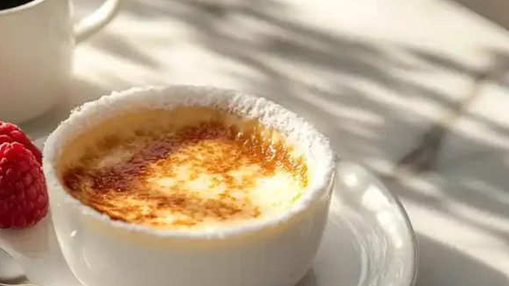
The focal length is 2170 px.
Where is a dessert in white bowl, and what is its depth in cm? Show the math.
Pixel: (187, 199)
Endpoints: (47, 188), (328, 209)
Span in pixels = √((328 − 47)² + (209 − 188)²) = 282 px
True span ≈ 9.2 cm
Distance from the camera = focal length × true span ÷ span in pixels = 2170 × 9.2 ÷ 282 = 70.8 cm
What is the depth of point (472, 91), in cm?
84.6
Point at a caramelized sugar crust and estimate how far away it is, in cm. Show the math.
Pixel: (185, 168)
Endpoints: (61, 166), (308, 170)
Span in pixels = √((308 − 61)² + (170 − 166)²) = 247 px
True span ≈ 8.3 cm
Distance from the camera = focal length × true span ÷ span in pixels = 2170 × 8.3 ÷ 247 = 72.9 cm
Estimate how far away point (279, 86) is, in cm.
84.6
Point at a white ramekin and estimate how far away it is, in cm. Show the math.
Pixel: (192, 255)
Endpoints: (54, 226), (326, 223)
Span in pixels = √((326 − 54)² + (226 − 223)²) = 272 px
True span ≈ 8.6 cm
Distance from the camera = focal length × true span ÷ span in pixels = 2170 × 8.6 ÷ 272 = 68.6 cm
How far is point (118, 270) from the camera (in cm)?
68.6
